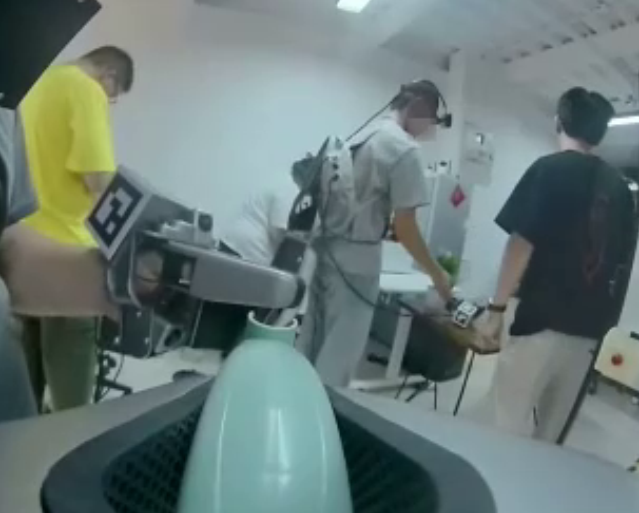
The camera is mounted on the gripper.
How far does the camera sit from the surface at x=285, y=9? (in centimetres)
364.7 centimetres

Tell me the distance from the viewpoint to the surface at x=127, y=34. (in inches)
119.2 inches

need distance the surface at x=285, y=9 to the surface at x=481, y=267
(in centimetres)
513.6 centimetres

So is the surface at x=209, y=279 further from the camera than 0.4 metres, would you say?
no

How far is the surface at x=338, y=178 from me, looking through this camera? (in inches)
77.8 inches

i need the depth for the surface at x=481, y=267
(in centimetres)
536.3 centimetres

